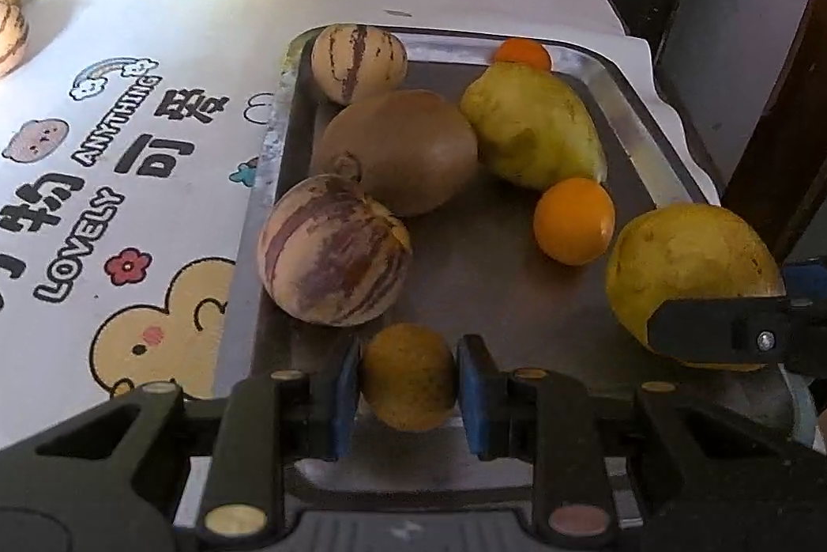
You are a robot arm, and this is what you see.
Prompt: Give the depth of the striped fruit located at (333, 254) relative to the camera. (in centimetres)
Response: 16.5

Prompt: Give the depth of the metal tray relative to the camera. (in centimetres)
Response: 22.0

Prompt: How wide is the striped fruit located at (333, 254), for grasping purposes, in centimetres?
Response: 4.6

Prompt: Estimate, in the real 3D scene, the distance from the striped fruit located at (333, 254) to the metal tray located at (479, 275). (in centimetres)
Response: 7.4

